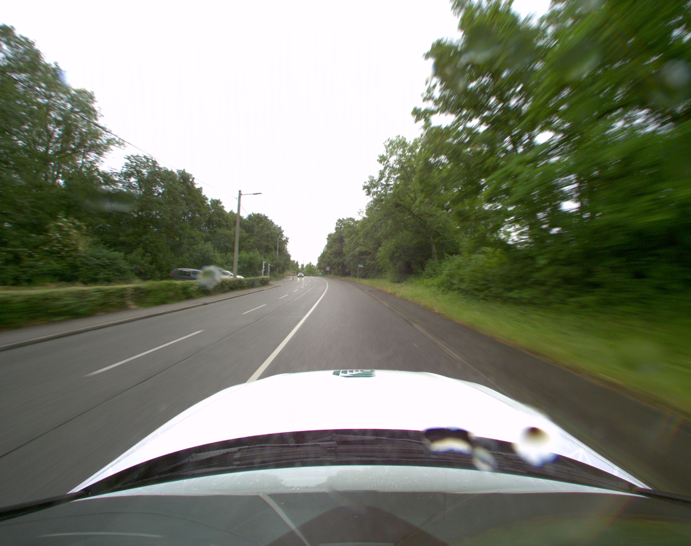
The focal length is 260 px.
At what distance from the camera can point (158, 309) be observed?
35.3ft

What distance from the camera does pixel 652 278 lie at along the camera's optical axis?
574 centimetres

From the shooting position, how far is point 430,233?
2160cm

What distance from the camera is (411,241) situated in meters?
26.5

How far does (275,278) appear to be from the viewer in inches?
1949

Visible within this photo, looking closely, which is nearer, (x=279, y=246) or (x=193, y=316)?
(x=193, y=316)

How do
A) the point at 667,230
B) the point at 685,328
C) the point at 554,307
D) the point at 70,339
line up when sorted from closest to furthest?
the point at 685,328
the point at 667,230
the point at 70,339
the point at 554,307

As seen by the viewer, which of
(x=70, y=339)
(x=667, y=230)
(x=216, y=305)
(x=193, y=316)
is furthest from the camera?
(x=216, y=305)

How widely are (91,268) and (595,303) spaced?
32.2m

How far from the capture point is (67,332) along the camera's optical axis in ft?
21.9

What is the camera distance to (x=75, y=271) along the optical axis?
2142cm

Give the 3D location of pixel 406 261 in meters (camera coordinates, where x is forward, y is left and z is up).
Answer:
(27.64, -5.99, 1.05)

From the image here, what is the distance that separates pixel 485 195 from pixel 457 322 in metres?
3.41

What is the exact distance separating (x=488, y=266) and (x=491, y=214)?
4700 mm

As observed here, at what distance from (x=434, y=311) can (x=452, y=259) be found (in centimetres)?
1186

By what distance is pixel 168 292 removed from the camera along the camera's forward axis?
41.3ft

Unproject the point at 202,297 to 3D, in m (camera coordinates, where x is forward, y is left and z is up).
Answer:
(15.27, 8.74, -1.49)

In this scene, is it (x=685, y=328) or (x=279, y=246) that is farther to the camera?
(x=279, y=246)

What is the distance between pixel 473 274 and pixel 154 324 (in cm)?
1241

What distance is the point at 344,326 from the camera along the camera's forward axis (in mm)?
7284

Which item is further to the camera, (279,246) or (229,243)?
(279,246)

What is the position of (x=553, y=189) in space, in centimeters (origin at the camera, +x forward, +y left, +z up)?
(504, -396, 158)

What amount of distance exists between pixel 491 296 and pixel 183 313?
12.8 meters
